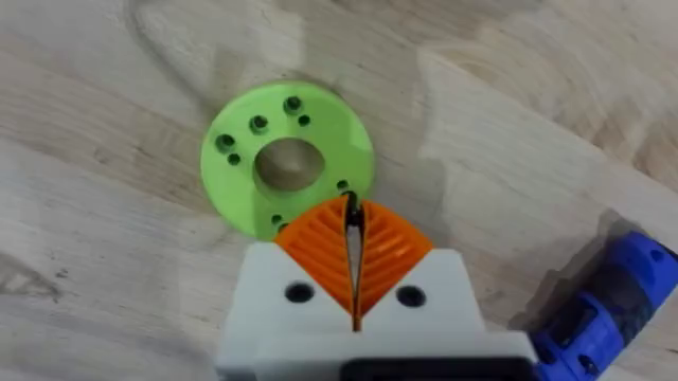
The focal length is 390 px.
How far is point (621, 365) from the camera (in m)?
0.321
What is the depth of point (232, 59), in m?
0.200
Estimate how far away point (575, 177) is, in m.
0.244
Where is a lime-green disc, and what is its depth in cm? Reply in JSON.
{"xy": [288, 109], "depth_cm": 19.8}
